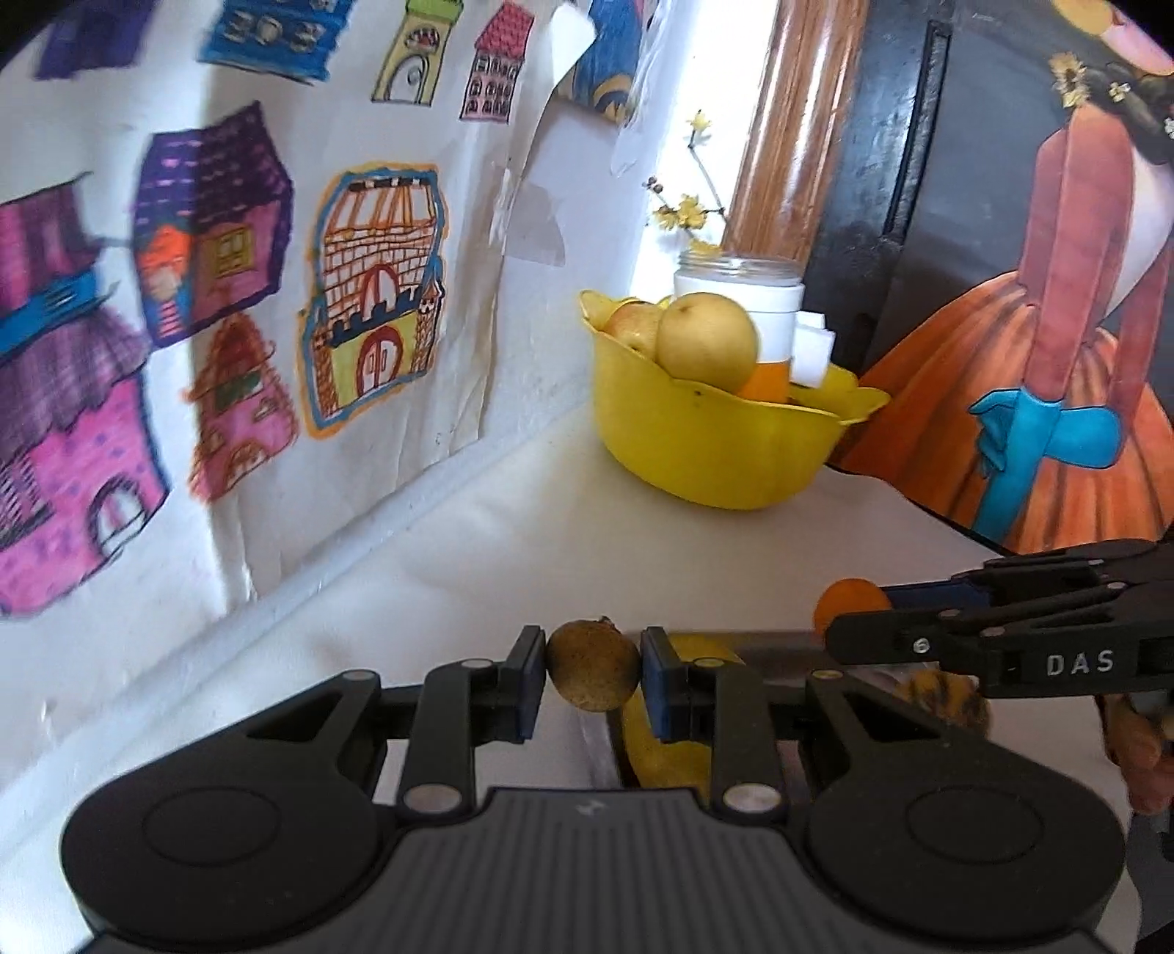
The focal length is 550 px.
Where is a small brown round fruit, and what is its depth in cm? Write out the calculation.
Pixel: (593, 664)
Edge pixels: (588, 620), (599, 711)
Span in pixels = √((599 − 588)² + (711 − 620)²) = 92 px
True span ≈ 2.5 cm
Depth = focal length × true span / span in pixels = 550 × 2.5 / 92 = 14.9 cm
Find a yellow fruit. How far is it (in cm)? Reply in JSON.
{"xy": [706, 339], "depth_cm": 25.8}
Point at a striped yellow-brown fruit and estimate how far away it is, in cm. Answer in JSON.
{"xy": [947, 697], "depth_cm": 18.9}
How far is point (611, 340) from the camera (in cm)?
30.3
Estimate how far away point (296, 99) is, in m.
0.113
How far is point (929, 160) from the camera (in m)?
0.447
